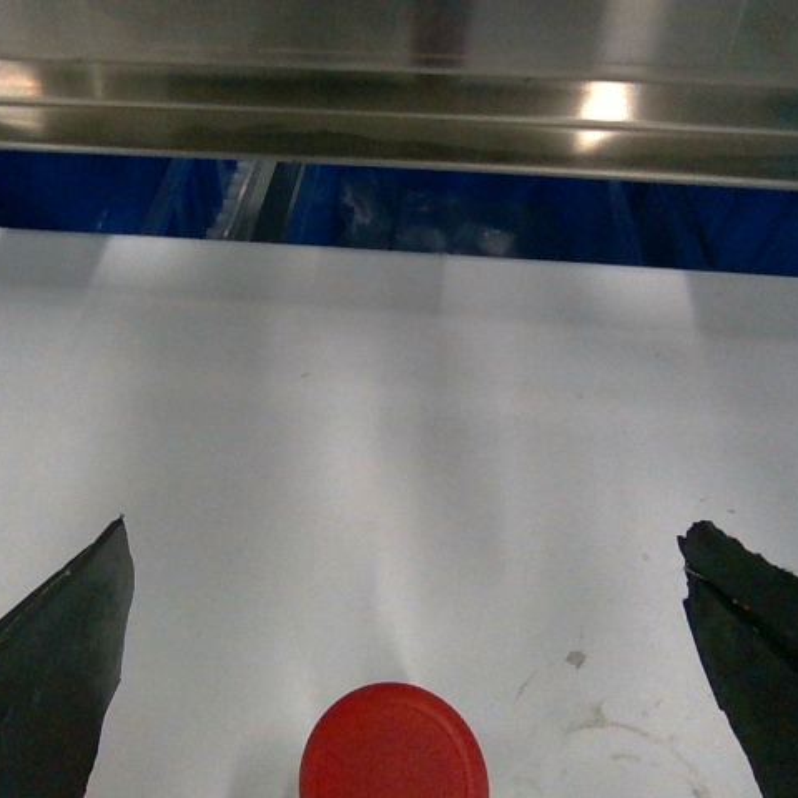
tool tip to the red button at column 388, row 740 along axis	0.9 cm
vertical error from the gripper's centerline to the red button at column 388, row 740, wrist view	5.6 cm down
